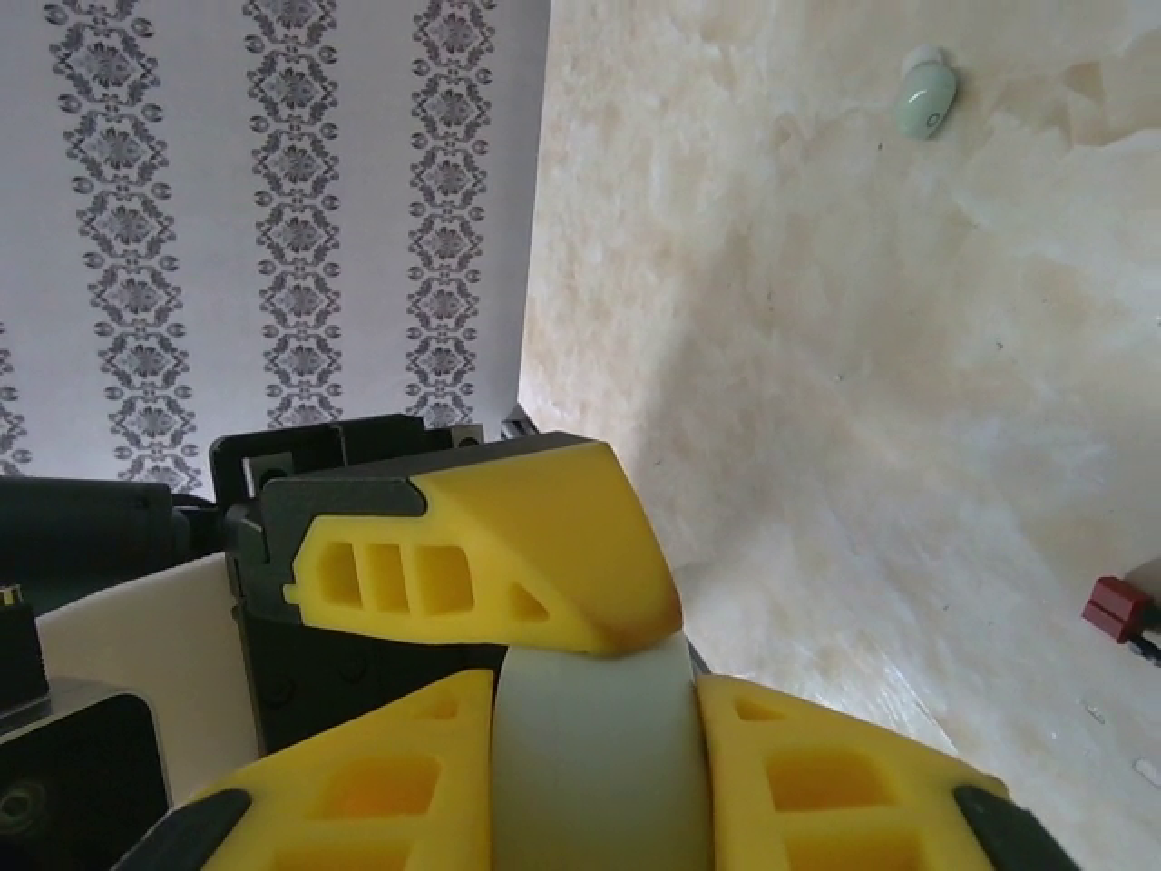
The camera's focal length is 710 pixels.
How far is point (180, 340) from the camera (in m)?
0.642
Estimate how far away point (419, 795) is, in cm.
6.3
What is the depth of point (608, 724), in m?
0.078
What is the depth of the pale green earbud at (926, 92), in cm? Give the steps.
Physical size: about 1.6 cm
Edges: (901, 87), (952, 98)
Size in the image = sqrt((952 - 901)^2 + (98 - 87)^2) = 52 px
Distance from the camera = focal length * physical size / size in the image = 710 * 1.6 / 52 = 21.8 cm
